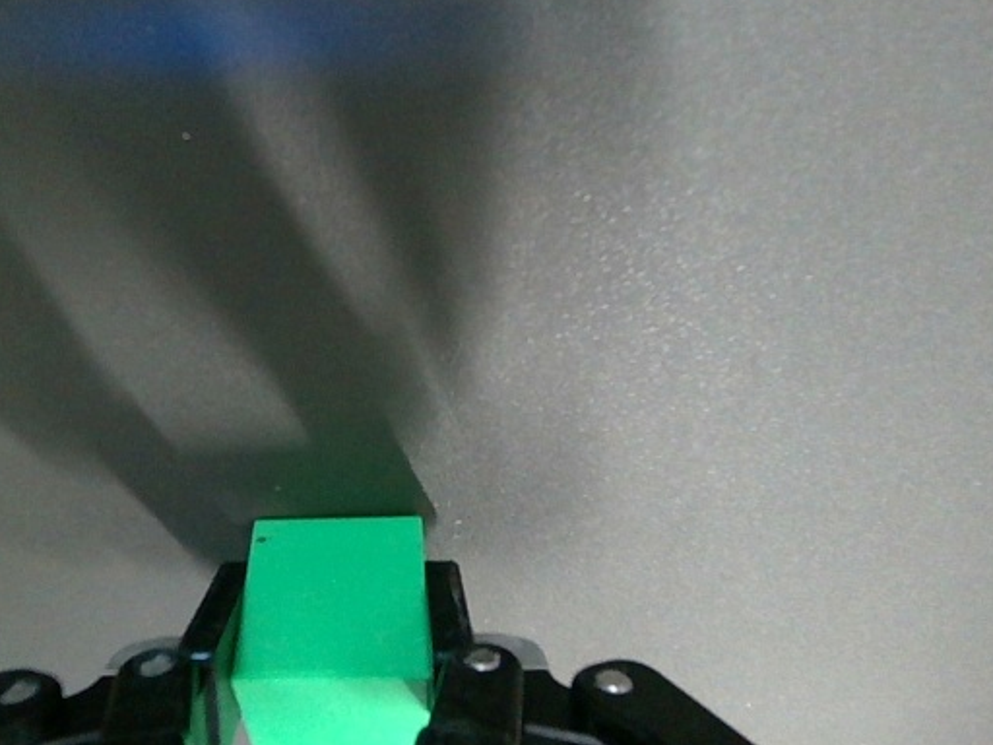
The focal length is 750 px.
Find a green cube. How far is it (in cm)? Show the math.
Position in the image: (332, 674)
Opposite edges: (240, 643), (430, 638)
Size in the image = sqrt((430 - 240)^2 + (643 - 638)^2) = 190 px
True size: about 3.4 cm
Distance = focal length * true size / size in the image = 750 * 3.4 / 190 = 13.4 cm
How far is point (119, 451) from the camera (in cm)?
13.9
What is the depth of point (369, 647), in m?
0.132
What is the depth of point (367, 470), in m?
0.144
